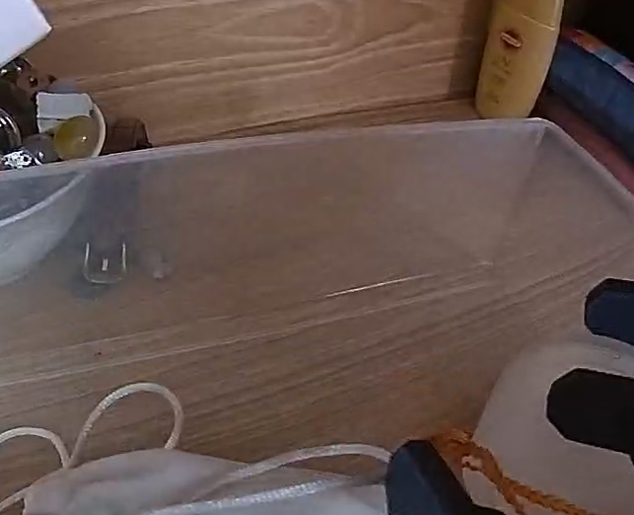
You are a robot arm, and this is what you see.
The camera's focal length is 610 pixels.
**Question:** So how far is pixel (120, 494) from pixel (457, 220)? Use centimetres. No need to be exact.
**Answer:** Roughly 17 cm.

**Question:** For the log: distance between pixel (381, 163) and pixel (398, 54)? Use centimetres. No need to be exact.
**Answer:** Roughly 18 cm.

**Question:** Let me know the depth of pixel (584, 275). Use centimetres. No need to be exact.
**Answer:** Roughly 22 cm.

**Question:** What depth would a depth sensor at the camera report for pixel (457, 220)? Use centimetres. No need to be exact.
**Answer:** Roughly 24 cm.

